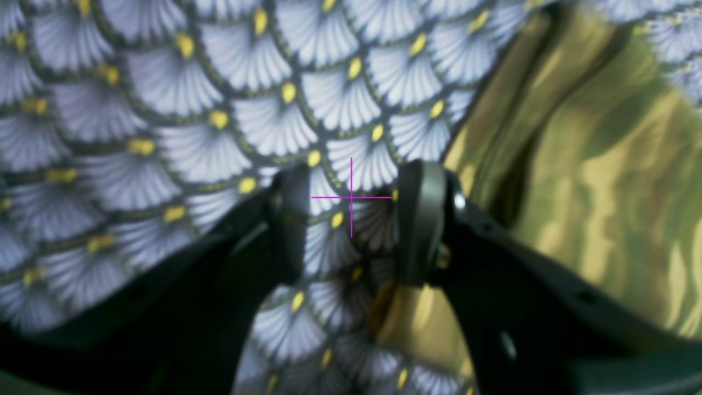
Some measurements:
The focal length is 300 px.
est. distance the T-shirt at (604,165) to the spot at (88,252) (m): 0.240
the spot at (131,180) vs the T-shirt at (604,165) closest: spot at (131,180)
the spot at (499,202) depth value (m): 0.141
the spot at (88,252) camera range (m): 0.119
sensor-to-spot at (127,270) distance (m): 0.122
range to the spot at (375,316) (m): 0.140
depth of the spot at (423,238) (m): 0.092
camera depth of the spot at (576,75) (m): 0.139
